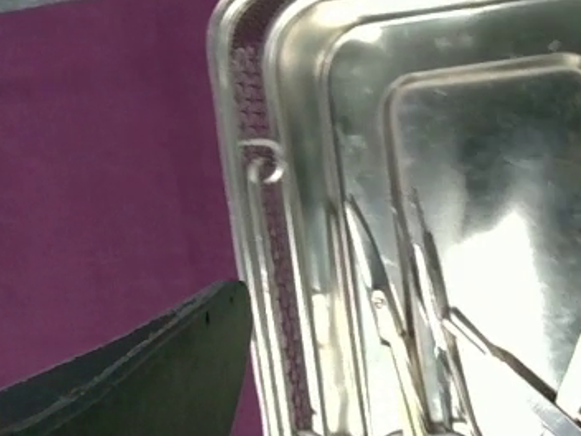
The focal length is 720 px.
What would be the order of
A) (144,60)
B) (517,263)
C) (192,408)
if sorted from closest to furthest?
(192,408) < (517,263) < (144,60)

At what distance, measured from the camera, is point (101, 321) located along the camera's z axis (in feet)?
1.251

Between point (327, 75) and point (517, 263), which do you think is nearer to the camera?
point (517, 263)

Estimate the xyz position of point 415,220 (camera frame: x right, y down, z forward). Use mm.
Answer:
(55, 1, 309)

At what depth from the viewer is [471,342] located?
1.001ft

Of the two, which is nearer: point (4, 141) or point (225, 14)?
point (225, 14)

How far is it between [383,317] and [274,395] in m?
0.067

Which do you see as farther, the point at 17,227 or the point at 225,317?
the point at 17,227

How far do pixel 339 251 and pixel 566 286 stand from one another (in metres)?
0.101

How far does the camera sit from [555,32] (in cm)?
27.7

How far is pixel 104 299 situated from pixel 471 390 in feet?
0.606

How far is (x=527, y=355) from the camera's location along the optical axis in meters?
0.296

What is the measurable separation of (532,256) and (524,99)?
0.067 m

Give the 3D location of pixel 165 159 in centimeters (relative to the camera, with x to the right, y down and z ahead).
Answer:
(-5.6, -2.8, 35.7)

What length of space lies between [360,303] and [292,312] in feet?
0.167

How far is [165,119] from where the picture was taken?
35.5 centimetres

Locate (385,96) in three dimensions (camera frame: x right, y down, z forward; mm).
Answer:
(41, -53, 307)

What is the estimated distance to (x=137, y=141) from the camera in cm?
36.2

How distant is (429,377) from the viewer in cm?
31.4

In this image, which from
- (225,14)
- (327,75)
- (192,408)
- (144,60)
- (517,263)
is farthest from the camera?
(144,60)

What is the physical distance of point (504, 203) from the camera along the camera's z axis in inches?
11.54

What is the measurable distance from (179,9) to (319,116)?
0.086m

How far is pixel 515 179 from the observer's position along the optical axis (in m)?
0.290
